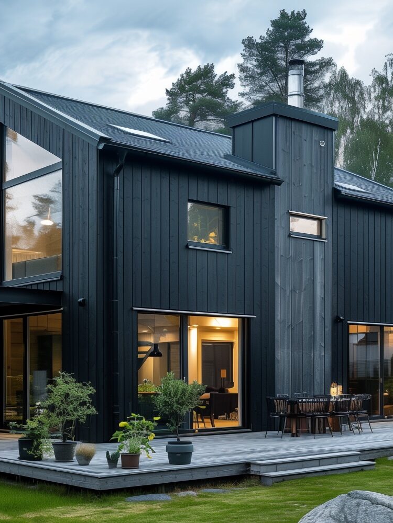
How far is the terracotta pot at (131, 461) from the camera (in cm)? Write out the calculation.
Edge pixels: (120, 460), (139, 460)
True size ≈ 19.6 cm
Size in pixels = 139 − 120 = 19 px
Focal length ≈ 760 px
Depth = focal length × true size ÷ size in pixels = 760 × 19.6 ÷ 19 = 784.0 cm
